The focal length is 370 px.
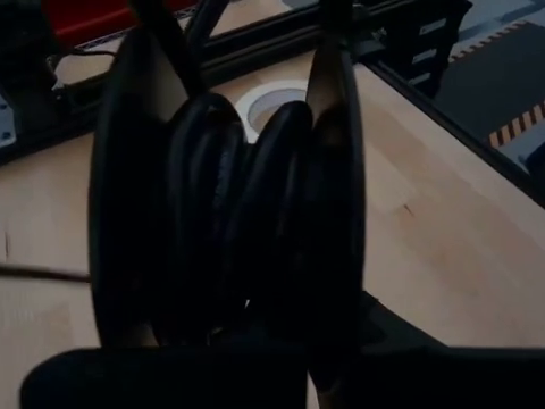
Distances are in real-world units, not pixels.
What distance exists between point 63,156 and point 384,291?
1.138 feet

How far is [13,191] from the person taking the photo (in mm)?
362

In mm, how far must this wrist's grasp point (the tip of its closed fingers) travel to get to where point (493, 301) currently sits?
213

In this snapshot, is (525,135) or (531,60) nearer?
(525,135)

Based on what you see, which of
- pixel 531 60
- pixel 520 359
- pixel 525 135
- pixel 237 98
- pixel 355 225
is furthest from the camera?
pixel 531 60

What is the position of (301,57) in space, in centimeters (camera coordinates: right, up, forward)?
(3.6, 18.3, 45.8)

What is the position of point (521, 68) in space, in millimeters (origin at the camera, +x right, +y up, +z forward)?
(1082, 589, 1587)

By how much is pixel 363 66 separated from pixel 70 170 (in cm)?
34.7

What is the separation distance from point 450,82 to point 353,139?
173.9 centimetres

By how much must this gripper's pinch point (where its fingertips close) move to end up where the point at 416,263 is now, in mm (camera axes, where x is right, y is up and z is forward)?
(100, -25, 169)

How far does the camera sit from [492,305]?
0.256 m

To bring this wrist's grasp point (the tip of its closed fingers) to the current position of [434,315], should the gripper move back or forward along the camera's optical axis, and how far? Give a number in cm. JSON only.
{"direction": "forward", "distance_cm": 14.5}

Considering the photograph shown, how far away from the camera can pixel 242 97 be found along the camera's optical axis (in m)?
0.419

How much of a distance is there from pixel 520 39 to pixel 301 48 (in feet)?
5.911

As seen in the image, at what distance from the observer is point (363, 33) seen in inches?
18.17

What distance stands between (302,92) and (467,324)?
264 mm

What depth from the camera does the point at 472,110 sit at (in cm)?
143.8

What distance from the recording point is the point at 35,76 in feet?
1.153

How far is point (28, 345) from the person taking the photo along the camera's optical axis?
10.47 inches

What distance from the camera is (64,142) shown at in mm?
402

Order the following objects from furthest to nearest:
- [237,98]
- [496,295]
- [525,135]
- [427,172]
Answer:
[525,135], [237,98], [427,172], [496,295]

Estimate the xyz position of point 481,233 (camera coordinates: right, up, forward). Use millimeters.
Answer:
(165, -23, 288)

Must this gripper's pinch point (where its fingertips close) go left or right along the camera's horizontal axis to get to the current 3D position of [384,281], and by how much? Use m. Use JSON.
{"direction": "right", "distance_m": 0.074}

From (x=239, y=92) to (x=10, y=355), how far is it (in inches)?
12.82

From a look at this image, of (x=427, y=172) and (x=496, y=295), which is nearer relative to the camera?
(x=496, y=295)

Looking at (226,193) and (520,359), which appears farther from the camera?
(226,193)

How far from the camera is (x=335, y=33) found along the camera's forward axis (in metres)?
0.462
